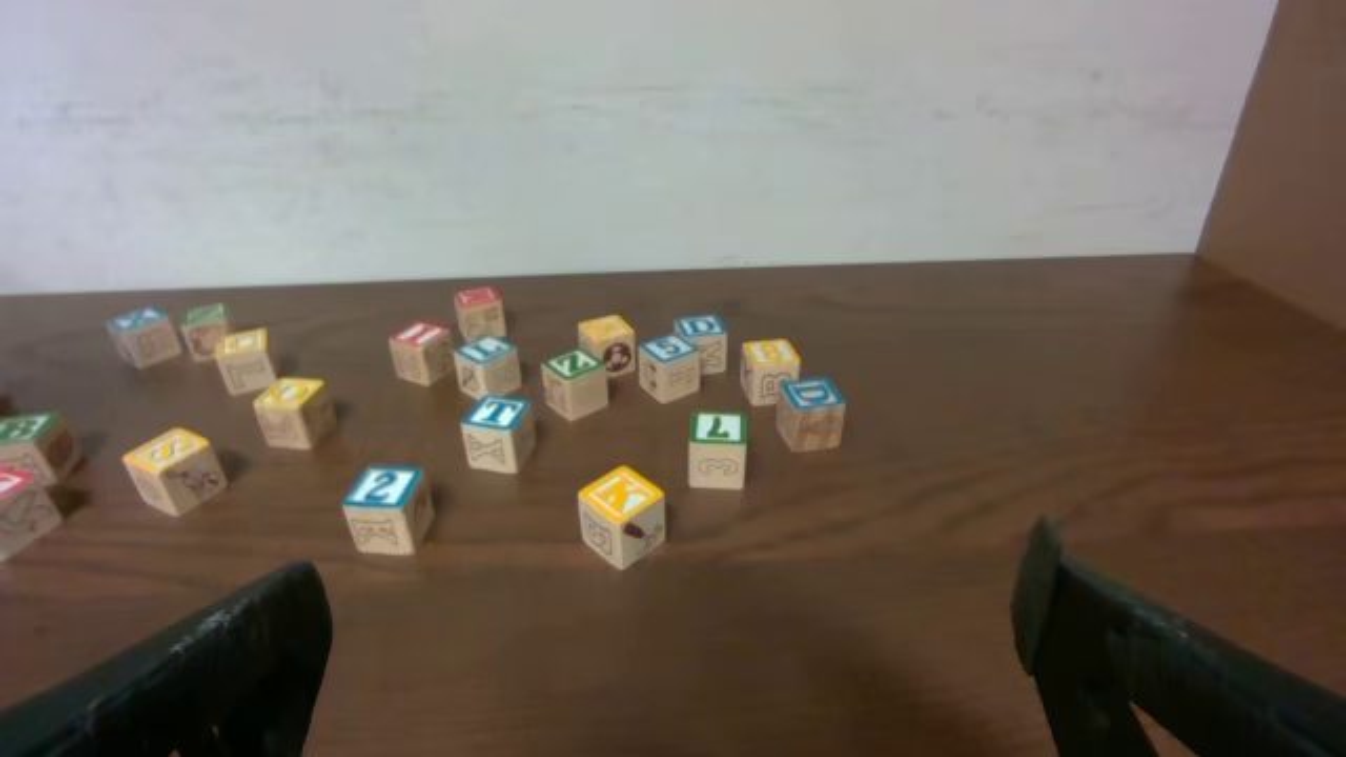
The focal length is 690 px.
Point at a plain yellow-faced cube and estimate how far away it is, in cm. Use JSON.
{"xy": [175, 472], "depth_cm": 34.2}
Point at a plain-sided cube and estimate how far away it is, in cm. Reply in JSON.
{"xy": [623, 535], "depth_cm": 30.7}
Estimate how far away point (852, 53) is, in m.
0.54
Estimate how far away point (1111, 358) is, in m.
0.48
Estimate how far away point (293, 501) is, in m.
0.36
